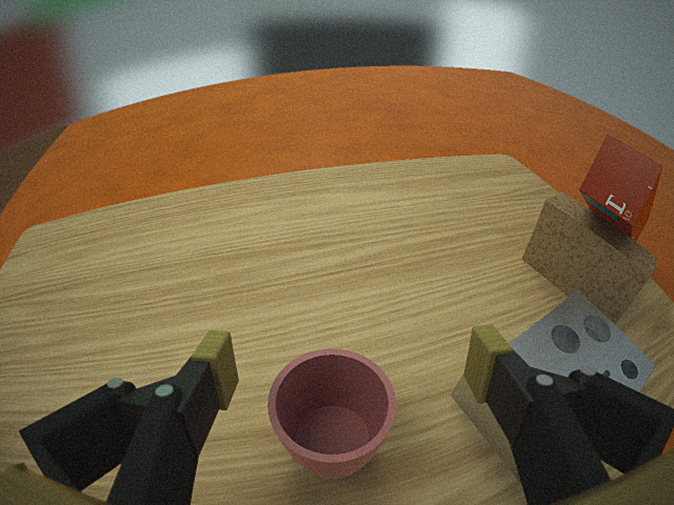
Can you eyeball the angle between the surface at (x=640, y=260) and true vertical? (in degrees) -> 89
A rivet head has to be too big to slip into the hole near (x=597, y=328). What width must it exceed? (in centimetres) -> 2.2
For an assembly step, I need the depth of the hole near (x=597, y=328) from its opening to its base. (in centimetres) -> 1.2
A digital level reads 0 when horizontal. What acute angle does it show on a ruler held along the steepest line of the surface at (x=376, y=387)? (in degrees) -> 88
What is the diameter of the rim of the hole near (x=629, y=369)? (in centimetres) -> 1.4
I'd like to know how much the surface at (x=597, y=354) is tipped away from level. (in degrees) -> 0
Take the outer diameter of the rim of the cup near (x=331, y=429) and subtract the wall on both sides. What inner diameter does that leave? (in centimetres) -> 4.1
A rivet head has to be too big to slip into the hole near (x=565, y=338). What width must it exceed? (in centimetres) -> 2.1
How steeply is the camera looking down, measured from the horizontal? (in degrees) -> 41
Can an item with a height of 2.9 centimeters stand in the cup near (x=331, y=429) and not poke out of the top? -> Yes.
